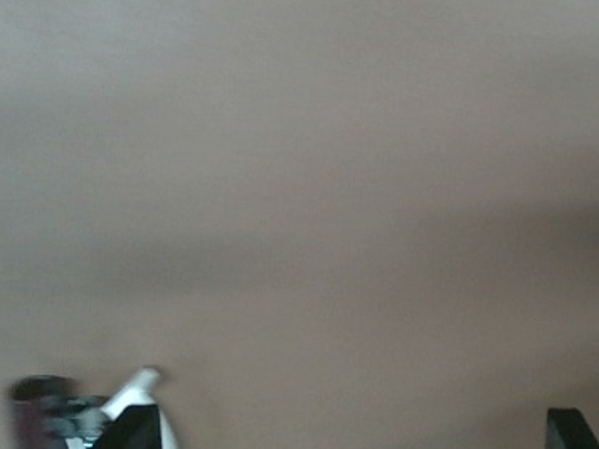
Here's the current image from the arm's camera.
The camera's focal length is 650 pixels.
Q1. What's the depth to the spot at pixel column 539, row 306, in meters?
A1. 0.393 meters

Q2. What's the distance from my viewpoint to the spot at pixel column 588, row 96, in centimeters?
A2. 35.1 centimeters

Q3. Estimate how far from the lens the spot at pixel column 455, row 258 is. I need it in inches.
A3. 15.4 inches

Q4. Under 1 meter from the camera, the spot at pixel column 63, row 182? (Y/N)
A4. Y

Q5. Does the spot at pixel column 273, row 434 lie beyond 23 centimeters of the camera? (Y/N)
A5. Y

